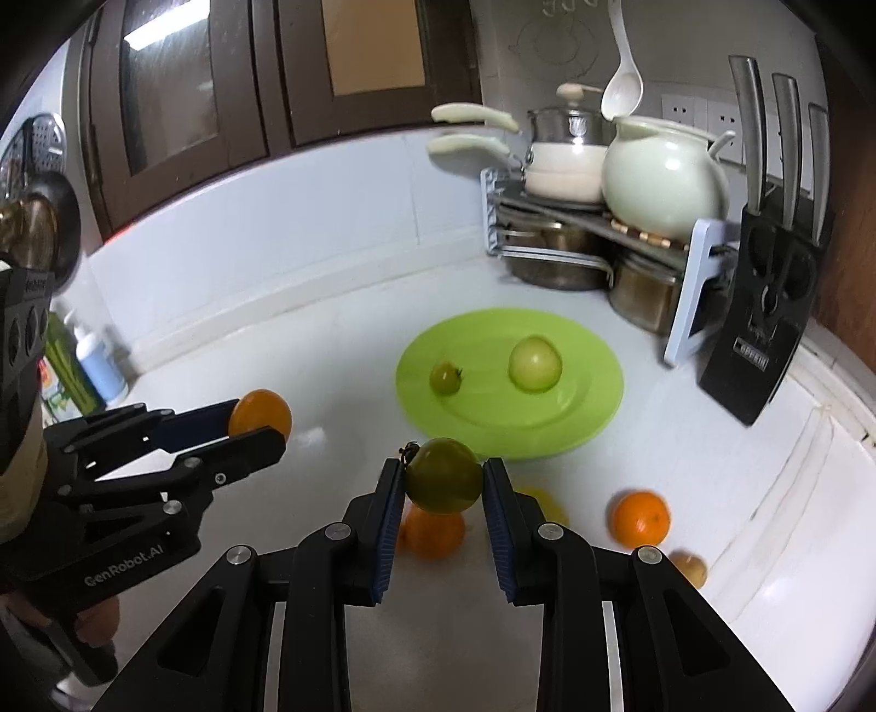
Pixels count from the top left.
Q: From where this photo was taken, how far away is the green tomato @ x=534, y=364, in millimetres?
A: 286
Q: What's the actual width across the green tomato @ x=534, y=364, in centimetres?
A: 4.8
